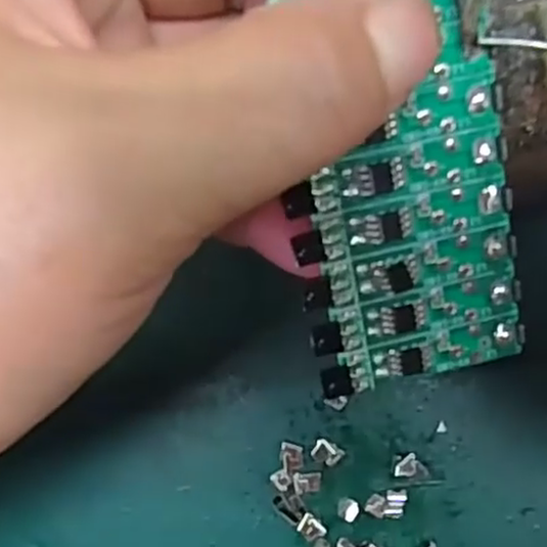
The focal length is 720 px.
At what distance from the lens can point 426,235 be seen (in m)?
0.119

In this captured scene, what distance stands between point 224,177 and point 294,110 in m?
0.012

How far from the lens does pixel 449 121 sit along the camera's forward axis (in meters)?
0.115

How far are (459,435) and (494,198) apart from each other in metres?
0.092

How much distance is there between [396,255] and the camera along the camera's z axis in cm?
11.9

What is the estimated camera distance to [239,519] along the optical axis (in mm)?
187

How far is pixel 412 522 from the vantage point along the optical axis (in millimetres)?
187

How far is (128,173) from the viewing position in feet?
0.256

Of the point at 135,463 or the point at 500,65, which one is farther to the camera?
the point at 135,463

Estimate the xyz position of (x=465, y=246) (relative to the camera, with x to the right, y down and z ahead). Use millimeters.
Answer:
(32, -4, 121)

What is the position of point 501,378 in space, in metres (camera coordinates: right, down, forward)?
(0.062, 0.029, 0.192)

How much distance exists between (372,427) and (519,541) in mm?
50

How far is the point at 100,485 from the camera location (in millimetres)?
189

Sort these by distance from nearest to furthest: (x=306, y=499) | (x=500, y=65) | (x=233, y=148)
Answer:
1. (x=233, y=148)
2. (x=500, y=65)
3. (x=306, y=499)

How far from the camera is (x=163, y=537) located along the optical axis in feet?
0.611

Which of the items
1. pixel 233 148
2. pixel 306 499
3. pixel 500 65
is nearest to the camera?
pixel 233 148

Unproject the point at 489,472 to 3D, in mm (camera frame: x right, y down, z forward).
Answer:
(58, 54, 189)

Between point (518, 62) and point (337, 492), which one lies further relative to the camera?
point (337, 492)

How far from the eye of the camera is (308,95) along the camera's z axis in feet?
0.286

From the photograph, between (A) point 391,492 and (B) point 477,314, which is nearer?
(B) point 477,314

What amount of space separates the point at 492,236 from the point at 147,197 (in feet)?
0.213

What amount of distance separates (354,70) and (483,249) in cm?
4.4
